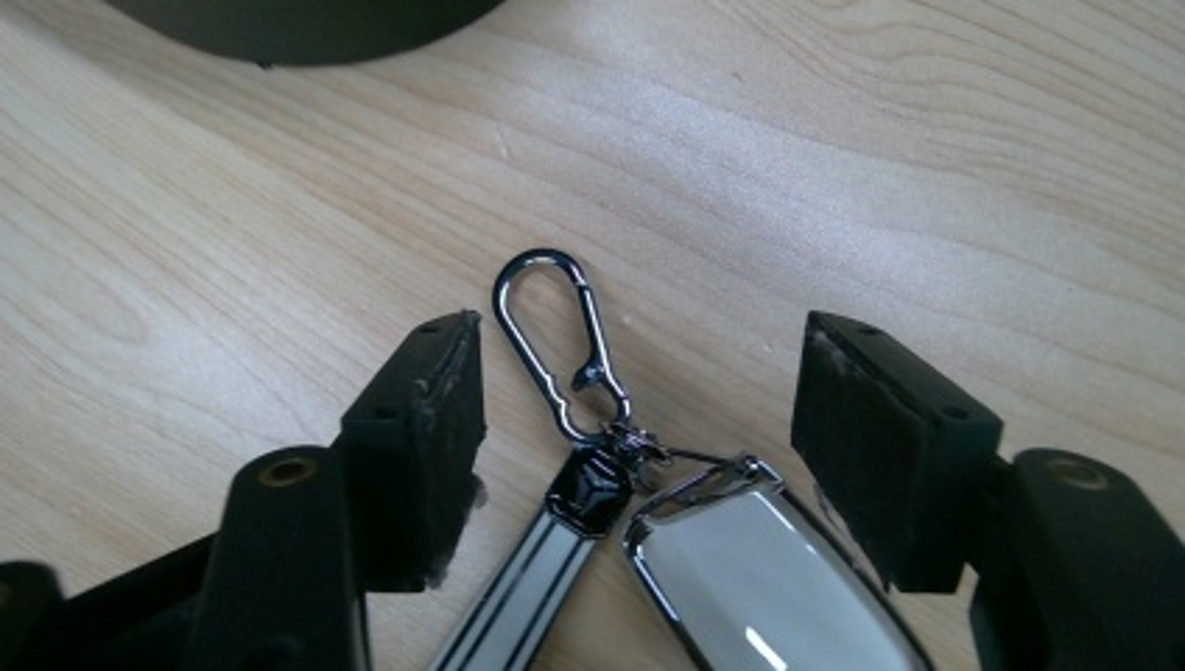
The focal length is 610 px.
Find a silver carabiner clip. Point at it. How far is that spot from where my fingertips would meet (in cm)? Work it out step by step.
Where the fingertips would meet: pixel (639, 370), depth ~ 11.2 cm
Silver carabiner clip: pixel (593, 376), depth ~ 13.8 cm
Ahead = object depth - fingertip depth = 13.8 - 11.2 = 2.6 cm
Right of the fingertips ~ -0.8 cm
Down from the fingertips ~ 0.3 cm
Straight-line distance = sqrt(ahead**2 + right**2 + down**2) = sqrt(2.6**2 + (-0.8)**2 + 0.3**2) = 2.7 cm
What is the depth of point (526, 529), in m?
0.134
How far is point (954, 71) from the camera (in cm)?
14.4
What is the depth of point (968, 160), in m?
0.143
